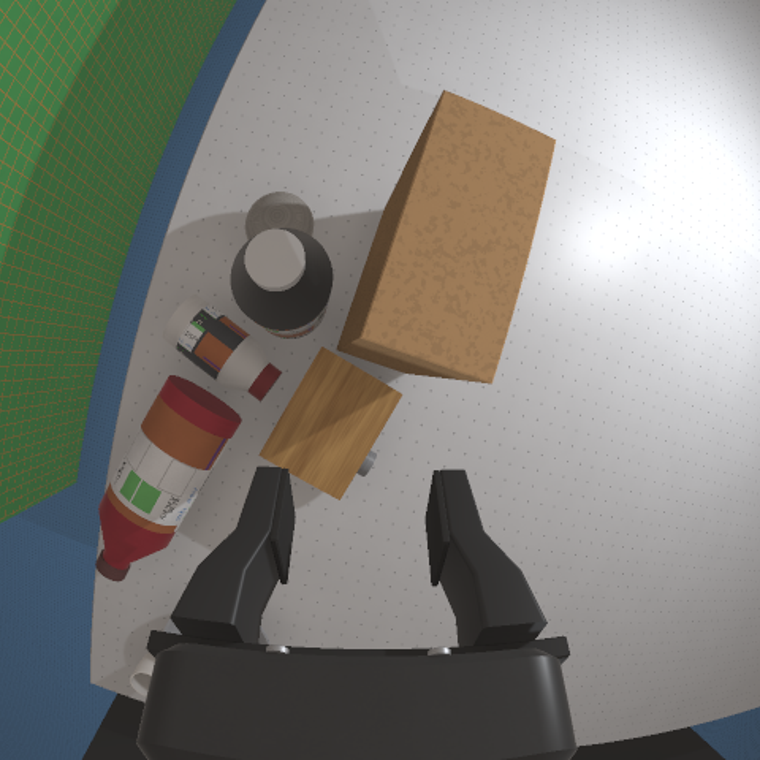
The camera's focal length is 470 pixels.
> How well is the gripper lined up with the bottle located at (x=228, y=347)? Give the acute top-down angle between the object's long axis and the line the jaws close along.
36°
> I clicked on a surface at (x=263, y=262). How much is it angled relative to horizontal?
0°
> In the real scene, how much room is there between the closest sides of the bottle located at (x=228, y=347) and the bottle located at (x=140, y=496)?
1.5 cm
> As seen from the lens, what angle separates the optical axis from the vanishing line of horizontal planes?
81°
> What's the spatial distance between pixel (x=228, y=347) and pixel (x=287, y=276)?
14.4 cm
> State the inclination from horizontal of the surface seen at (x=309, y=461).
0°
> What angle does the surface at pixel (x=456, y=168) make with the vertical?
90°
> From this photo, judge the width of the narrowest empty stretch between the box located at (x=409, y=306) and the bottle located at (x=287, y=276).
1.9 cm
